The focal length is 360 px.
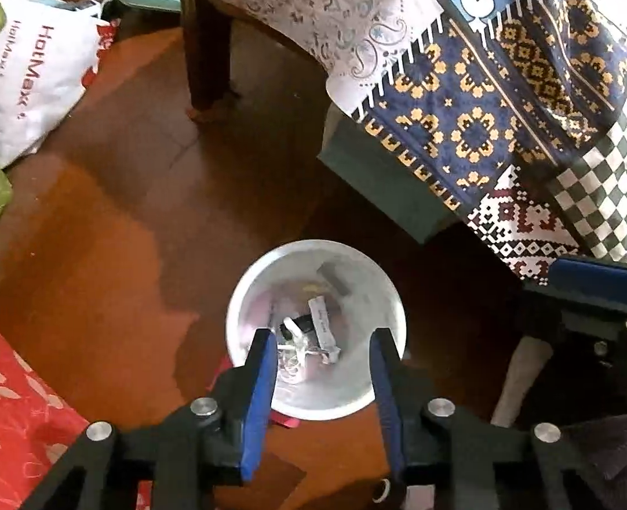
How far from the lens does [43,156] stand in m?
0.509

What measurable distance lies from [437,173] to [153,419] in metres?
0.508

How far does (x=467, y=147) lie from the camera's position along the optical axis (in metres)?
0.241

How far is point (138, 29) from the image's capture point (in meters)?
0.606

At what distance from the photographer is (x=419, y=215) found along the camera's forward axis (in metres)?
0.574

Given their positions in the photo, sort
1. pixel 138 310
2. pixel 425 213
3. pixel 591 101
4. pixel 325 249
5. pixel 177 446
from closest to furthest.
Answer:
pixel 177 446 < pixel 591 101 < pixel 325 249 < pixel 138 310 < pixel 425 213

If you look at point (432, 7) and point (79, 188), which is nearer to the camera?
point (432, 7)

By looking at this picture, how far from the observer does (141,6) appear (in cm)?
53.1

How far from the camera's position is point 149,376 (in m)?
0.478

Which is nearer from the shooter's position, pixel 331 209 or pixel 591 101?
pixel 591 101

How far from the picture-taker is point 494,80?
214 millimetres

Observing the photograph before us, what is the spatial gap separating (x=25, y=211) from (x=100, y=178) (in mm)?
168

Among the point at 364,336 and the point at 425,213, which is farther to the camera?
the point at 425,213

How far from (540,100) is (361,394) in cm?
32.4

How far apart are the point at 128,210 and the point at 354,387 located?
17.21 inches

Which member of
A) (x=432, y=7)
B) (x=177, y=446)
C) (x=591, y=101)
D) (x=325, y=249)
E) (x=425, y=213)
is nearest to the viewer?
(x=177, y=446)

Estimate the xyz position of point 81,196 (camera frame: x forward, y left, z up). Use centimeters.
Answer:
(51.2, 40.0, 9.8)

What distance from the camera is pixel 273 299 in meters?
0.493

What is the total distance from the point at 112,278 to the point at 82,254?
7.1 centimetres

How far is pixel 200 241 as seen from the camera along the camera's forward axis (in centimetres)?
53.9

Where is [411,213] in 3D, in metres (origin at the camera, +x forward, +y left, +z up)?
(0.577, -0.163, 0.070)

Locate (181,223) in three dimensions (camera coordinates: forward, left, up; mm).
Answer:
(539, 211, 49)

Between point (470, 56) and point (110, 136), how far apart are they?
593 mm
